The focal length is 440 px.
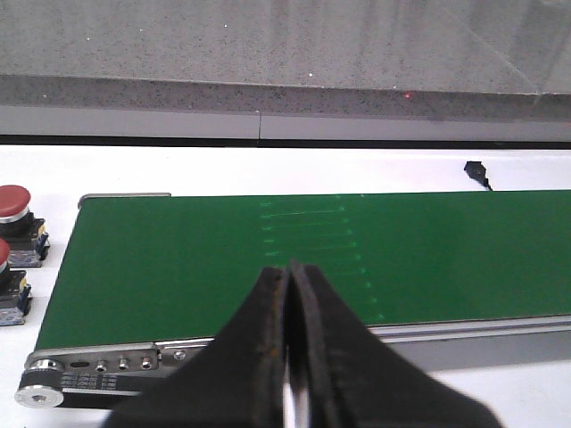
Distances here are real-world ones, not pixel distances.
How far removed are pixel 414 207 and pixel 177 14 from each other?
495 mm

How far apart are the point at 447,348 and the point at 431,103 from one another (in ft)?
1.10

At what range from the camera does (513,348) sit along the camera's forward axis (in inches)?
15.69

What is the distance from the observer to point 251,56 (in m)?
0.60

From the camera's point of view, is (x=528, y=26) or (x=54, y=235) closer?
(x=54, y=235)

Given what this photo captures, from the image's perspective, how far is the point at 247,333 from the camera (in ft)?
0.25

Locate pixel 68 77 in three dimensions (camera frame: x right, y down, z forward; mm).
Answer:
(-252, -137, 512)

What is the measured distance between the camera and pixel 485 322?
1.110ft

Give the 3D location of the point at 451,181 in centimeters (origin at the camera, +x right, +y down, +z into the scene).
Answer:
(22.1, -1.9, 59.1)

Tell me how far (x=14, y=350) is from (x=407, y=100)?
19.99 inches

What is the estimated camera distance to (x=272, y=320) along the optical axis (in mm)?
82

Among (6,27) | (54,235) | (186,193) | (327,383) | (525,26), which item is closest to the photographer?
(327,383)

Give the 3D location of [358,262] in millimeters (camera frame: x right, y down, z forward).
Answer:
(60, 56, 370)

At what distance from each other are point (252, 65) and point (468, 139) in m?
0.33

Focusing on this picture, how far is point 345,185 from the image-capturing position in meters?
0.56

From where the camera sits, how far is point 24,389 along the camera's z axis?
266mm

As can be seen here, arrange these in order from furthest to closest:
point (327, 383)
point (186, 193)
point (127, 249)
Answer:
point (186, 193) > point (127, 249) > point (327, 383)

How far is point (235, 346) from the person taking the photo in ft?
0.24

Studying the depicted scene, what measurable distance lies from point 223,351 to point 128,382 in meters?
0.26

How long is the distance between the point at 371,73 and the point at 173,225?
1.177 feet

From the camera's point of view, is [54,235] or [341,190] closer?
[54,235]

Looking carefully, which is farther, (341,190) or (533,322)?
(341,190)

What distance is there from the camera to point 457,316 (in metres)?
0.34
